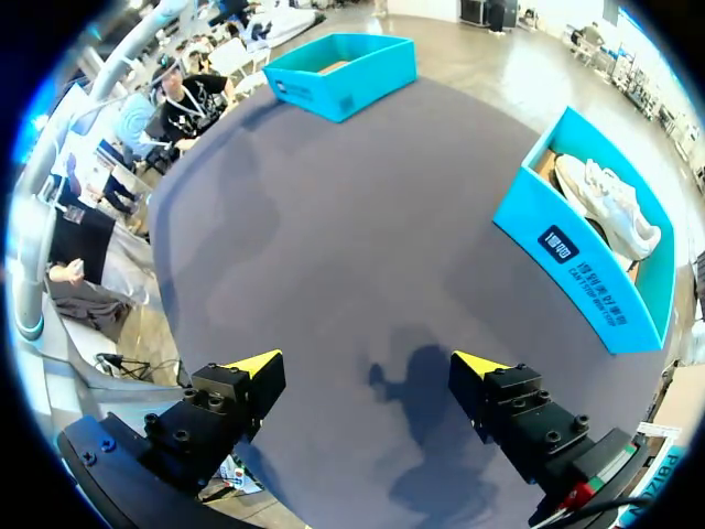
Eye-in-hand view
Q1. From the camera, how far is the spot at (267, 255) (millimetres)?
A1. Its depth is about 397 millimetres.

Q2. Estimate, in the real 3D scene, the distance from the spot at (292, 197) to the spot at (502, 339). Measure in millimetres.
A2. Just about 447 millimetres.

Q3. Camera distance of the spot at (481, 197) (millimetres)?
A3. 360 millimetres from the camera.

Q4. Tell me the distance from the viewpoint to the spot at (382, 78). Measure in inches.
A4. It's about 17.0 inches away.

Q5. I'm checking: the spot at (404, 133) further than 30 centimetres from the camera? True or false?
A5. True

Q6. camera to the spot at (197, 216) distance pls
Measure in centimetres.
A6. 47.7 centimetres from the camera.

